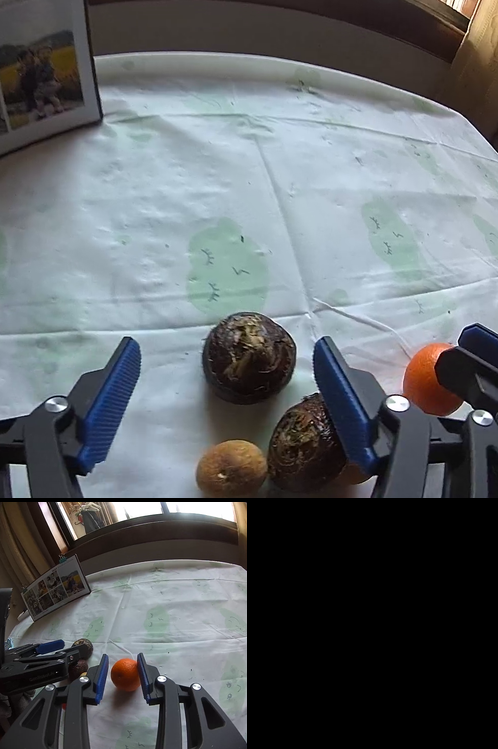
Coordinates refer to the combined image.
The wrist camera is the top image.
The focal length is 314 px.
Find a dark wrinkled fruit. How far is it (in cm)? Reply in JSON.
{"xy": [249, 358], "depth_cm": 11.8}
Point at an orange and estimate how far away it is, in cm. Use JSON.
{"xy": [426, 382], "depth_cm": 11.1}
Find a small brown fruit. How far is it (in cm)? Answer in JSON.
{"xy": [230, 470], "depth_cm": 9.5}
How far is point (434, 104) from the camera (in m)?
0.379
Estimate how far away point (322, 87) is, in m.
0.320
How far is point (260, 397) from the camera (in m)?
0.121
